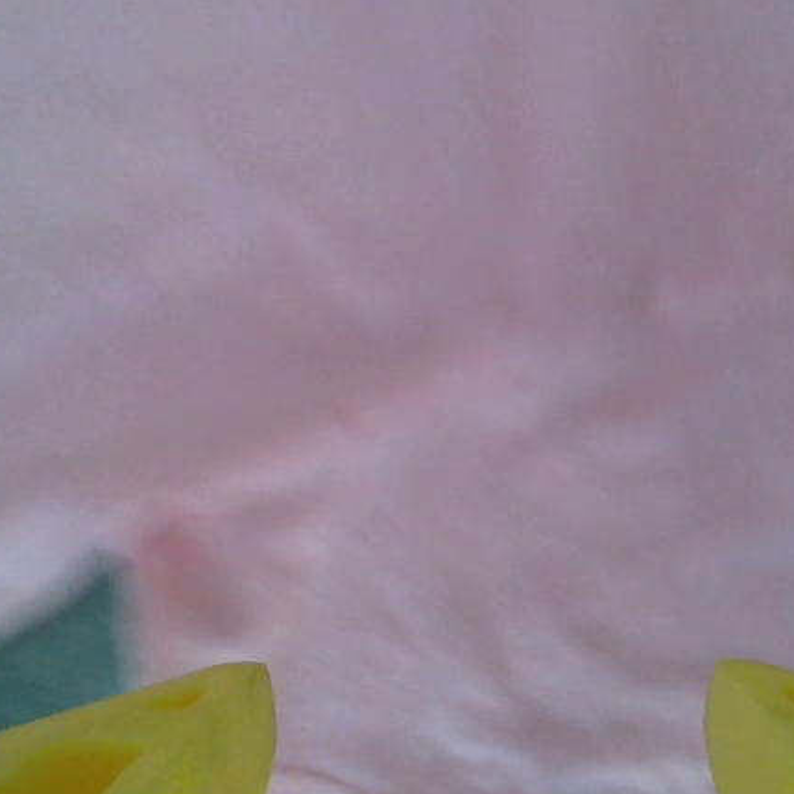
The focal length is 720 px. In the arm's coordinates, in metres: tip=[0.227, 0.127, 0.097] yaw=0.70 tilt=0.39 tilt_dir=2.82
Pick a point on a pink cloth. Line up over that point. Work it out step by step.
Pink cloth: pixel (508, 355)
Spot straight below the gripper: (557, 534)
Gap right in the image ~ -0.011 m
Gap up in the image ~ 0.041 m
Image right, in the arm's axes = (cos(yaw), sin(yaw)) = (cos(0.70), sin(0.70)) = (0.765, 0.644)
Image up, in the arm's axes = (-sin(yaw), cos(yaw)) = (-0.644, 0.765)
Move = gap right * image right + gap up * image up = -0.011 * (0.765, 0.644) + 0.041 * (-0.644, 0.765) = (-0.035, 0.024) m
New position = tip + move = (0.227, 0.127) + (-0.035, 0.024) = (0.192, 0.151) m
Distance to move = sqrt((-0.035)**2 + 0.024**2) = 0.042 m
Lined up already (within 0.02 m)? 0.042 >= 0.02, so no
